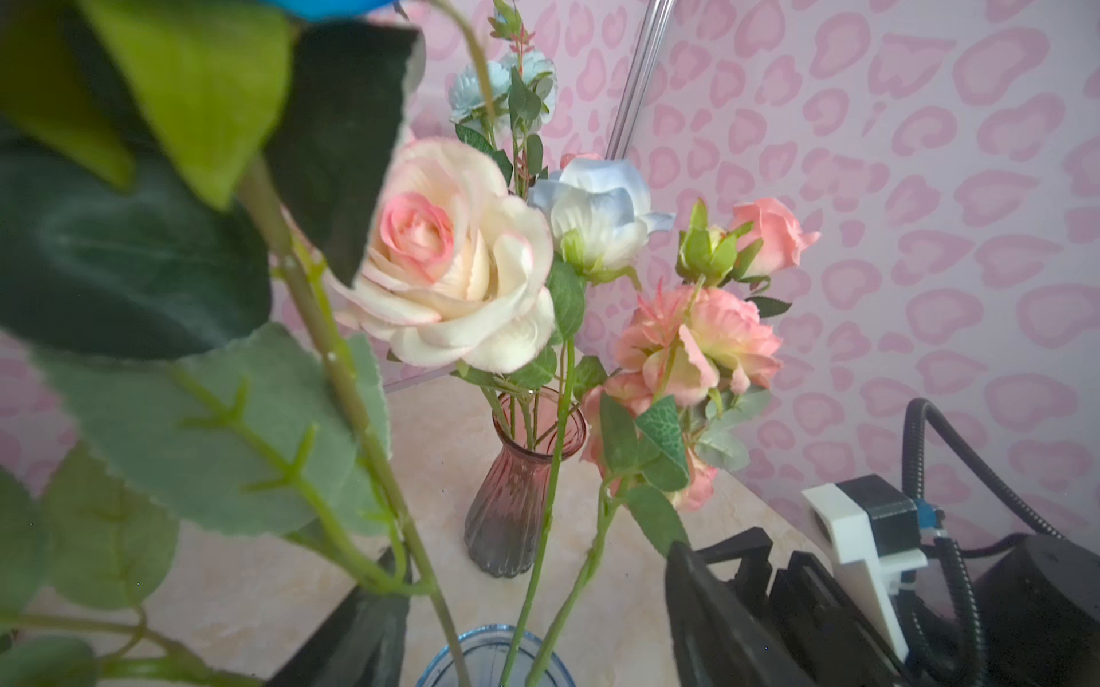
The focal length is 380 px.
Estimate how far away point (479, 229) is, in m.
0.129
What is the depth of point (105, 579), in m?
0.096
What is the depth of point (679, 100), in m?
0.689
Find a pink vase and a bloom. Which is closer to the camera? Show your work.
Pink vase: pixel (506, 513), depth ≈ 42.3 cm
Bloom: pixel (448, 294), depth ≈ 12.5 cm
Depths: 12.5 < 42.3
Answer: bloom
